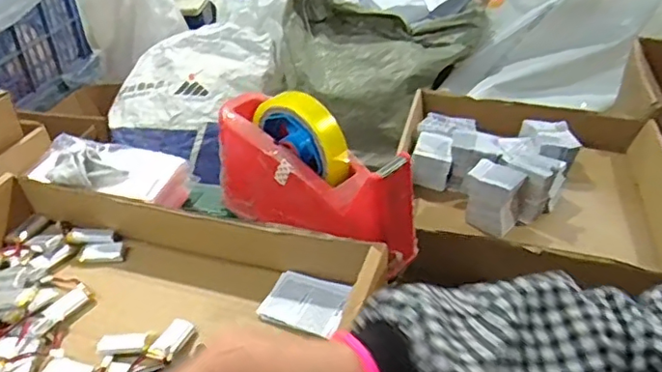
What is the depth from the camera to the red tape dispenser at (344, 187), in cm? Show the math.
Edges: (218, 129), (414, 208)
Real size parallel to the image plane ≈ 18.3 cm
Apparent size = sqrt((414 - 218)^2 + (208 - 129)^2) = 211 px
Focal length ≈ 570 px
Depth = focal length * real size / apparent size = 570 * 18.3 / 211 = 49.4 cm
